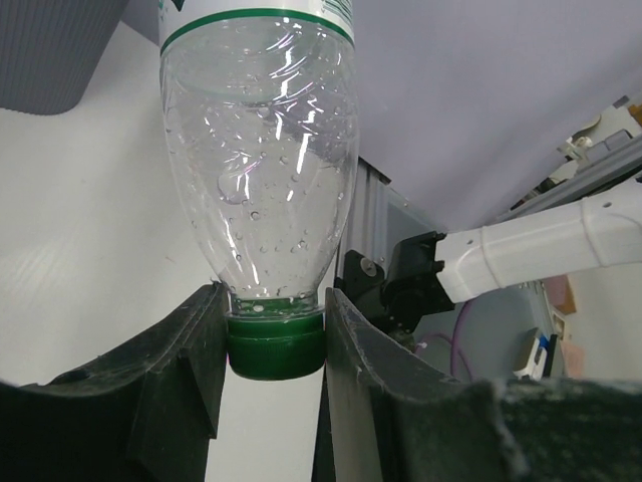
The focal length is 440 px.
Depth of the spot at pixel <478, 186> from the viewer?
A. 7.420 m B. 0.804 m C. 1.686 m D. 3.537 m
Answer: B
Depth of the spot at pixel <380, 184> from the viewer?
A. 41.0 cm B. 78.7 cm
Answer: B
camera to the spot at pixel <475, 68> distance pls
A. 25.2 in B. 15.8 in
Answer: A
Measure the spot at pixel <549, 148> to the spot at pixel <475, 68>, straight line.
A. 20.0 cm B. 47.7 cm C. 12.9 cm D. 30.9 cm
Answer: A
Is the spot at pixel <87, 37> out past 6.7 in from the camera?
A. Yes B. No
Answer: A
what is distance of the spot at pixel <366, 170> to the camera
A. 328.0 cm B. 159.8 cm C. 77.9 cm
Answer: C
